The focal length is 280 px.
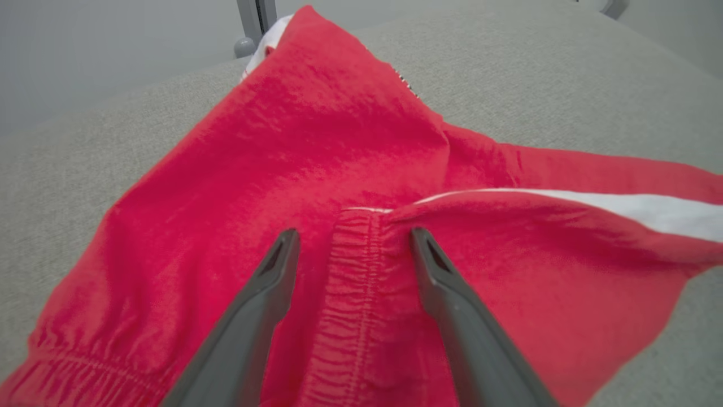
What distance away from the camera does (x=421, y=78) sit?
0.239 metres

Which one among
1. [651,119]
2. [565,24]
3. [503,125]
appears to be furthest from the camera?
[565,24]

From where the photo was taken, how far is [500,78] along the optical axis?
0.261 metres

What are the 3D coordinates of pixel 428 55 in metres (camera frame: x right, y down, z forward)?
(0.065, -0.157, 0.266)

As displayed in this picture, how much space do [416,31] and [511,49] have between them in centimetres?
11.0

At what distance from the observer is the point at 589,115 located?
255 millimetres

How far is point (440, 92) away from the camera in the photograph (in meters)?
0.229

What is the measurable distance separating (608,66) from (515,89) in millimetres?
198

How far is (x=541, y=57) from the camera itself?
1.007 feet

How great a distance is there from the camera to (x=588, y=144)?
0.748 feet

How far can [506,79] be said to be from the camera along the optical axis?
0.857 ft

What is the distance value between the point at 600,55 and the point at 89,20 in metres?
0.676

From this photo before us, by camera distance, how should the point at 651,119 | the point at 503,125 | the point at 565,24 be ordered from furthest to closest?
the point at 565,24
the point at 651,119
the point at 503,125

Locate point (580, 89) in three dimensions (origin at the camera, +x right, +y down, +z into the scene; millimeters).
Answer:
(232, -135, 282)

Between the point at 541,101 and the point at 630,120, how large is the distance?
110 millimetres

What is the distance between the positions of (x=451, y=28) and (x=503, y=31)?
74 millimetres

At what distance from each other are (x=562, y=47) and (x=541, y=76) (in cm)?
11.4

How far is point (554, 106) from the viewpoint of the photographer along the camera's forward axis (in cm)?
25.0

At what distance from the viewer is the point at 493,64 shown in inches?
10.82

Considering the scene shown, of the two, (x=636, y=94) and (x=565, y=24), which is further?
(x=565, y=24)

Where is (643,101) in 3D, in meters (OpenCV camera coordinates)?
(0.326, -0.134, 0.302)
